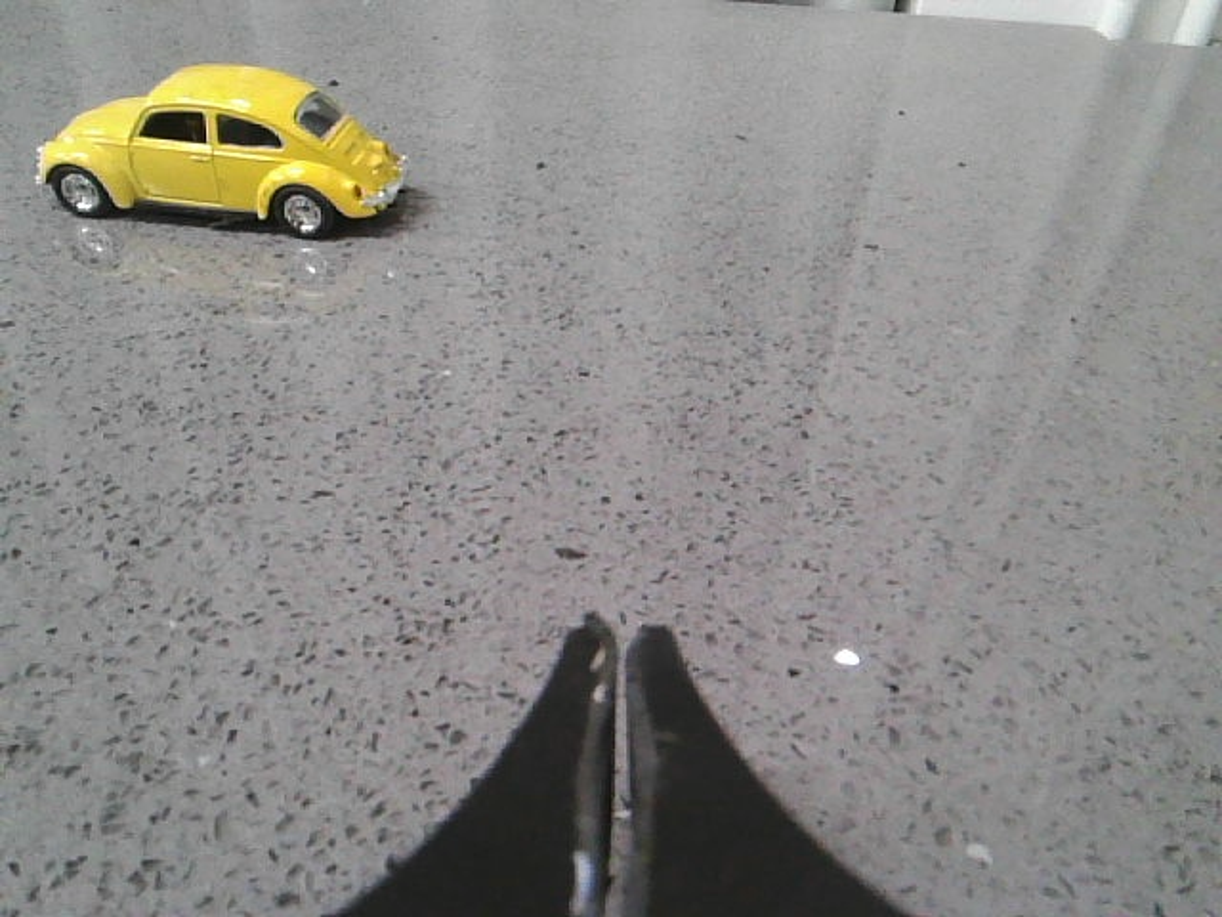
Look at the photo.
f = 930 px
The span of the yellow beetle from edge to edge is 4cm.
